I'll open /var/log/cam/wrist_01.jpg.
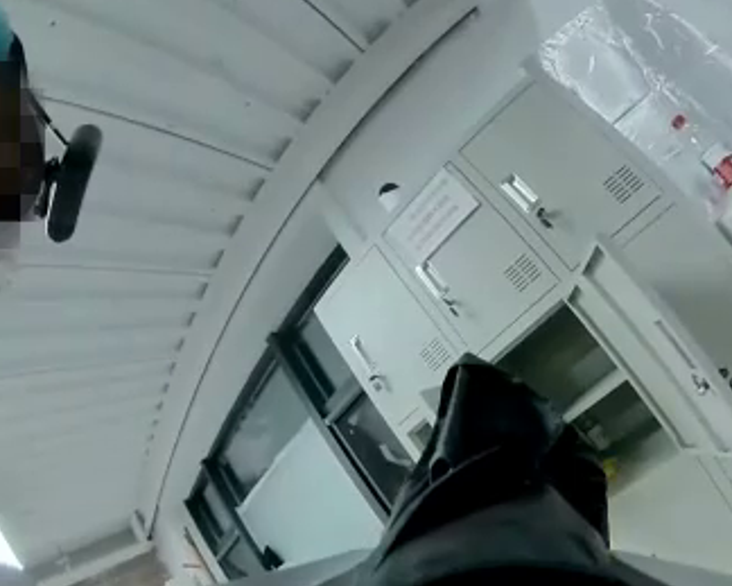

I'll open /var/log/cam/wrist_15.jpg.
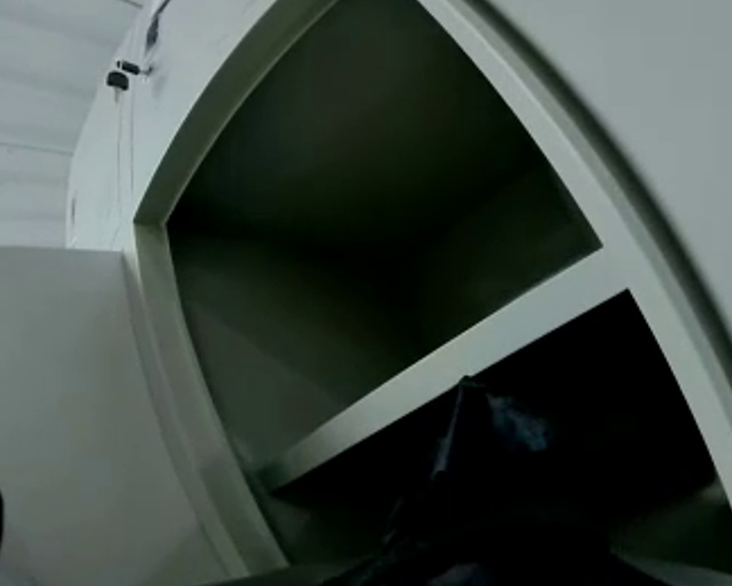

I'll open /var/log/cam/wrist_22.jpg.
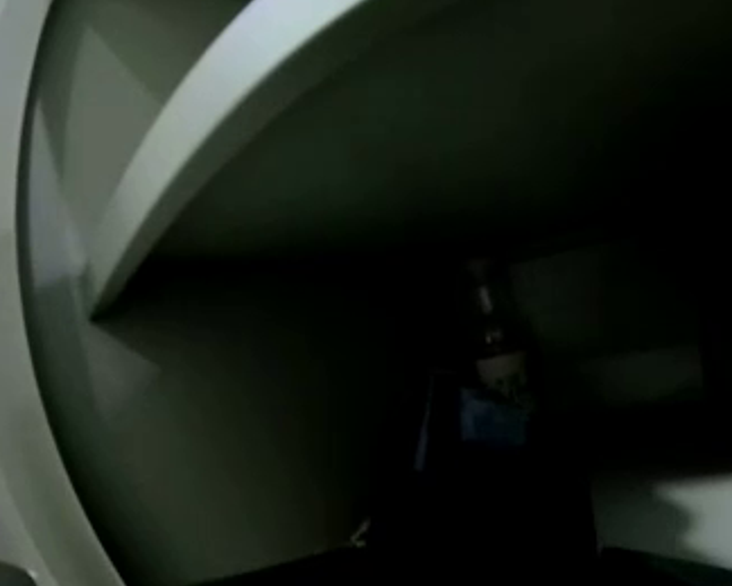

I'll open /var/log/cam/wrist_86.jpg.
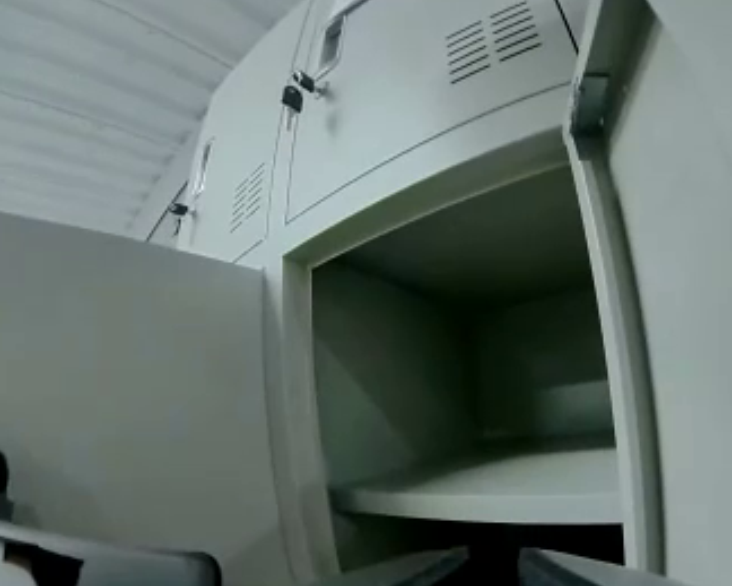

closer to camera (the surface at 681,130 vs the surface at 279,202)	surface at 681,130
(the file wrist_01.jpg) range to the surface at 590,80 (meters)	0.68
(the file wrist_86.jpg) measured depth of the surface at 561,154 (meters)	0.18
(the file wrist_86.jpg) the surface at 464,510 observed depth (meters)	0.20
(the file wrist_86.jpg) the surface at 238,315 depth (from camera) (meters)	0.31
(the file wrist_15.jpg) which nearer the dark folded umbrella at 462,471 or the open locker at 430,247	dark folded umbrella
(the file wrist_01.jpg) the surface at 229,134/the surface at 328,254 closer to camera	surface at 229,134
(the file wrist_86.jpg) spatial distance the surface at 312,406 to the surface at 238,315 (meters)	0.10
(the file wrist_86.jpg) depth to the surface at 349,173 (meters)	0.28
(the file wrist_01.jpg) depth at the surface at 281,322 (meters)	2.24
